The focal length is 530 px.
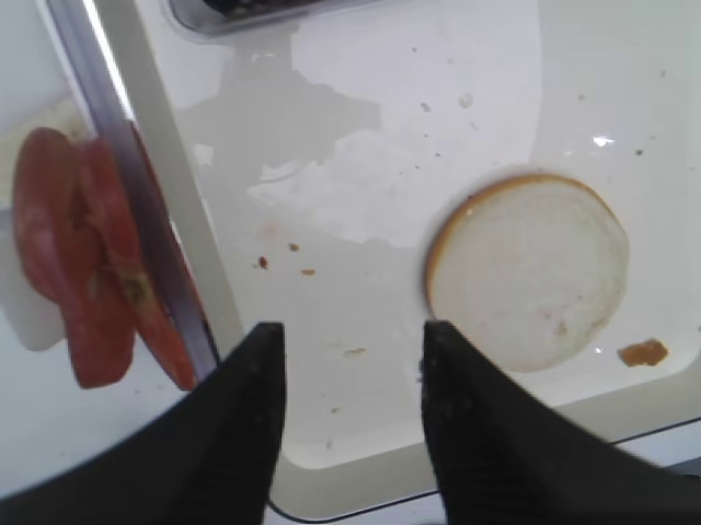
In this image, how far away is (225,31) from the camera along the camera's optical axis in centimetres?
20.0

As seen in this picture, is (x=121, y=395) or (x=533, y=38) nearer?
(x=533, y=38)

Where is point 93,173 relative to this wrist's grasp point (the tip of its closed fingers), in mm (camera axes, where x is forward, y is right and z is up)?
(37, -77, 47)

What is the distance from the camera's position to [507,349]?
255mm

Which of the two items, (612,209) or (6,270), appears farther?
(612,209)

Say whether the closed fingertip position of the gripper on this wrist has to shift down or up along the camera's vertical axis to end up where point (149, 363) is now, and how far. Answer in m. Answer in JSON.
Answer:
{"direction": "down", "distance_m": 0.031}

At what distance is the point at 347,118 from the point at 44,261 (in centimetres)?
12.1

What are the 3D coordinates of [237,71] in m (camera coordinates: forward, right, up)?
(0.206, -0.044, 0.063)

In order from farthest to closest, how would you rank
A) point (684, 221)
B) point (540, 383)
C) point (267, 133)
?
point (540, 383) > point (684, 221) > point (267, 133)

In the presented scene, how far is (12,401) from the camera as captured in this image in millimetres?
246

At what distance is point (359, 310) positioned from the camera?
25.3 cm

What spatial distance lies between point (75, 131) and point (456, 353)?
6.95 inches

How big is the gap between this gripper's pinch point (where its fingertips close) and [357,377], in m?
0.153

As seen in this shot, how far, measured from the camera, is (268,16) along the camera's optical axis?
0.657 feet

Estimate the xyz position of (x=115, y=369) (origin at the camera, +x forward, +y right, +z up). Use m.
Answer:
(0.194, -0.085, -0.047)

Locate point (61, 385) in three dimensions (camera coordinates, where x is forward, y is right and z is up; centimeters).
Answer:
(24.7, -13.2, -6.8)

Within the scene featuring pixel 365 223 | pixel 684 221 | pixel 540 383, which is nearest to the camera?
pixel 365 223

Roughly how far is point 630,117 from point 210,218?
0.612 feet

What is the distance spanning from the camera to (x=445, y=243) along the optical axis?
0.239m

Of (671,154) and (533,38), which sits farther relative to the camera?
(671,154)

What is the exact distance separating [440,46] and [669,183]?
0.129m

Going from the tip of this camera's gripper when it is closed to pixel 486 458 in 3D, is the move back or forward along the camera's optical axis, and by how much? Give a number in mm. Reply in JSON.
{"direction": "back", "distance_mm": 48}

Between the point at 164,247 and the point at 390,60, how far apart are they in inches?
4.53

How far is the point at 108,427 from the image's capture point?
25.9 centimetres

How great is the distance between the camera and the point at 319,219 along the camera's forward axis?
23.3 centimetres

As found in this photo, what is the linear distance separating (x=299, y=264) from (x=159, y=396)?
0.312 ft

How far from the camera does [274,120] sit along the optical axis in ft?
0.705
